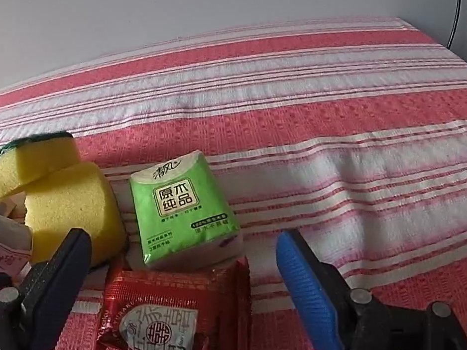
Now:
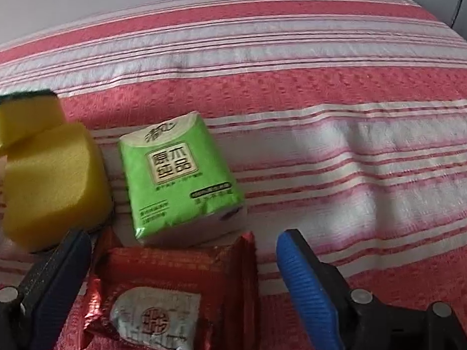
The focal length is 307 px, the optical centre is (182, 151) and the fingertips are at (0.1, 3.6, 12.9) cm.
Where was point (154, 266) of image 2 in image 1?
[158, 286]
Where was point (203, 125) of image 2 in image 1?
[204, 163]
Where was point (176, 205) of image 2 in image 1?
[179, 234]
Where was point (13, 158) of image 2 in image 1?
[32, 192]
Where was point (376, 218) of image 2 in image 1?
[364, 241]
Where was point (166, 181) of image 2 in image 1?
[170, 214]
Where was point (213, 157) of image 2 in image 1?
[212, 191]
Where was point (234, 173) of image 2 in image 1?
[232, 205]
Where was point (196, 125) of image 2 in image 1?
[198, 163]
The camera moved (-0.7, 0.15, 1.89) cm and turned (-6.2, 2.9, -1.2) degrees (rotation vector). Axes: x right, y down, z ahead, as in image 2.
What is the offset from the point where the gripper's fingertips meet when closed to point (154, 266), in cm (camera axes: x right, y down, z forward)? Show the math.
Same point in image 1: (158, 286)
Lens distortion: too large to triangulate
Depth ≈ 10.4 cm
Right of the camera ≈ -1.0 cm
Down from the camera ≈ 4.1 cm
Offset = (right, down, depth) − fingertips = (-1.0, 4.1, 10.4) − (0.1, 3.6, 12.9) = (-1.1, 0.5, -2.5) cm
Between the fingers? maybe
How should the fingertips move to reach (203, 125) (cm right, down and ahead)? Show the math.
Same point in image 1: (204, 163)
Lens distortion: small
With the camera's turn undone = (204, 163) rotated by (6.2, -2.9, 1.2) degrees = (189, 130)
Parallax in x = 189 − 203 = -14 px
Pixels from centre = 189 − 182 = 7 px
Depth = (focal length × move right − pixels from centre × move ahead) ÷ parallax = (307 × (-0.7) − 7 × 1.89) ÷ (-14) = (-214.9 − 13.23) ÷ (-14) = -228.13 ÷ (-14) = 16.3 cm
Right of the camera = (x − centre x) × depth ÷ focal length = (203 − 182) × 16.3 ÷ 307 = 1.1 cm
Down from the camera = (y − centre y) × depth ÷ focal length = (125 − 151) × 16.3 ÷ 307 = -1.4 cm
Offset = (right, down, depth) − fingertips = (1.1, -1.4, 16.3) − (0.1, 3.6, 12.9) = (1.0, -5.0, 3.4) cm
Between the fingers? no
